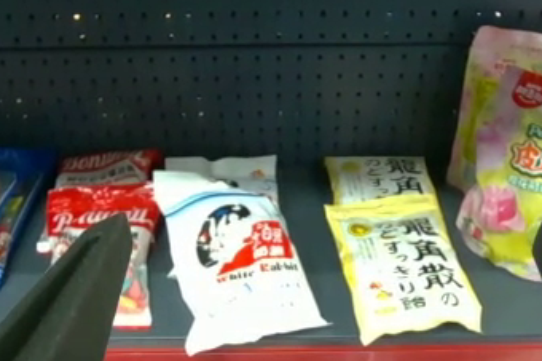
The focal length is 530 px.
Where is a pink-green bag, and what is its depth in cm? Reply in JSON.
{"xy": [538, 138], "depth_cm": 48.1}
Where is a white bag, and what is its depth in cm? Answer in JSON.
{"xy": [243, 257], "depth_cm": 49.1}
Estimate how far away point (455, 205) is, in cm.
61.6
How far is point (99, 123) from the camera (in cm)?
61.0
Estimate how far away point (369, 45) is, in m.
0.553
